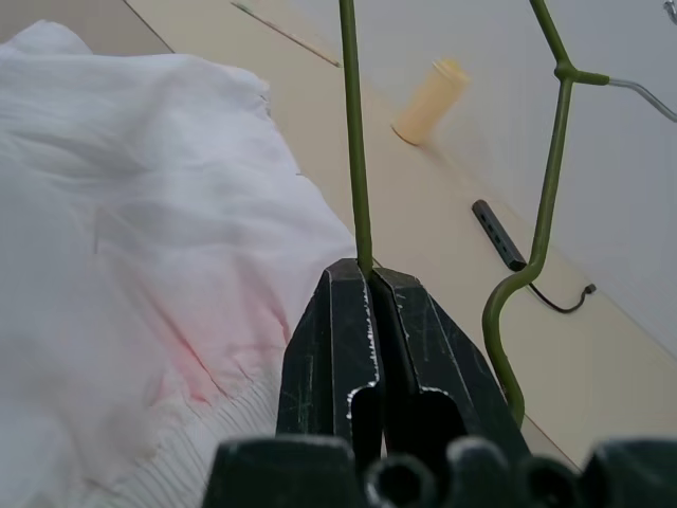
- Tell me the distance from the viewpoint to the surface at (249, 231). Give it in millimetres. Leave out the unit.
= 290
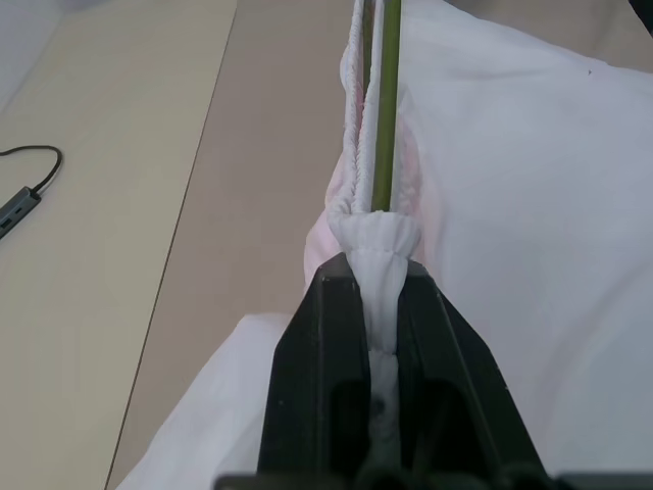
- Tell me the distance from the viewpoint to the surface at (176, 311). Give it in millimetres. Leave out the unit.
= 299
